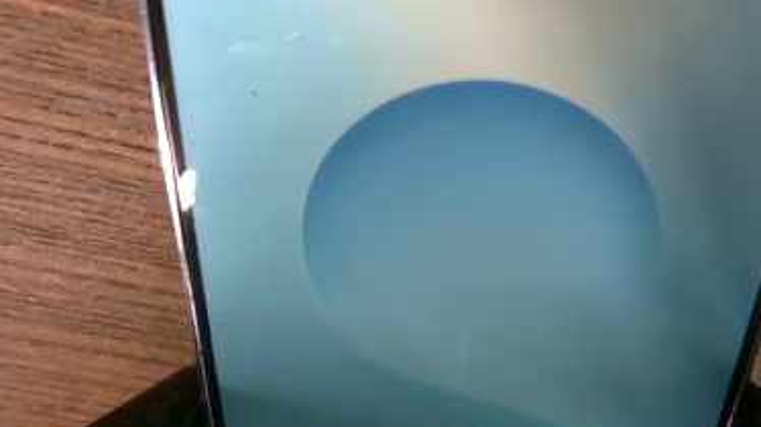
in-plane offset from the gripper axis to the phone at (505, 9) (inches; positive means right and up)	(0.2, 2.3)
depth of the phone at (505, 9) (inches)	2.6
